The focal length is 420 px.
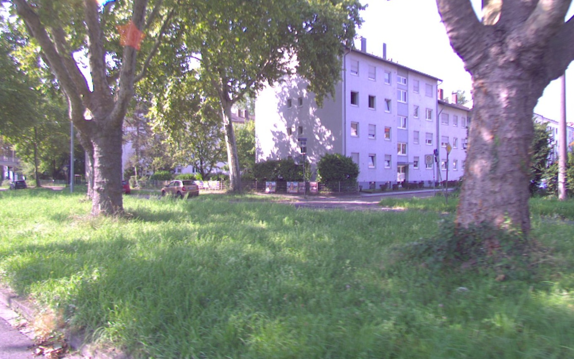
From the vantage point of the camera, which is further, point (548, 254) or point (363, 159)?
point (363, 159)

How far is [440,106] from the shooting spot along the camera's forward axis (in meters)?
50.0

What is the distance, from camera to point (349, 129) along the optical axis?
3761 centimetres

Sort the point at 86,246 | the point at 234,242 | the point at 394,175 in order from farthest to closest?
1. the point at 394,175
2. the point at 86,246
3. the point at 234,242

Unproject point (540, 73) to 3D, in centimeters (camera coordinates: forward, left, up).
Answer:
(443, -275, 112)

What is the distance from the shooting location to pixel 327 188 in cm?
3359

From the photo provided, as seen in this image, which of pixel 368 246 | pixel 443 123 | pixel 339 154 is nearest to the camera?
pixel 368 246

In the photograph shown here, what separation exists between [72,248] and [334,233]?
5102 millimetres

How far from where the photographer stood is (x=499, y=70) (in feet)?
14.8

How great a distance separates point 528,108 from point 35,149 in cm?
7457

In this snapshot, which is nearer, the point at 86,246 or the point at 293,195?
the point at 86,246

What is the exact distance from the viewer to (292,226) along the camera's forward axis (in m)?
9.01

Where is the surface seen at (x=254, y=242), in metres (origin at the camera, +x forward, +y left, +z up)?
(7.70, 0.58, -1.12)

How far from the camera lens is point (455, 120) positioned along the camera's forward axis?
53.1m

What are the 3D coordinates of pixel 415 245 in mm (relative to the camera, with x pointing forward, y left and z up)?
(6808, -2114, -1046)

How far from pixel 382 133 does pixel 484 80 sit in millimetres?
37498

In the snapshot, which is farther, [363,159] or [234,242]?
[363,159]

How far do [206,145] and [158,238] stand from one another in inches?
1422

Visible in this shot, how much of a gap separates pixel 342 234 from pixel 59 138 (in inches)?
2858

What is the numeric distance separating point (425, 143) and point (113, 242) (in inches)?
1734

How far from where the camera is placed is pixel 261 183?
37.2 m

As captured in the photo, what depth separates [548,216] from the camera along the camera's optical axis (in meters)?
15.6

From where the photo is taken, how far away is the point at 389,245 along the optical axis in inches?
273
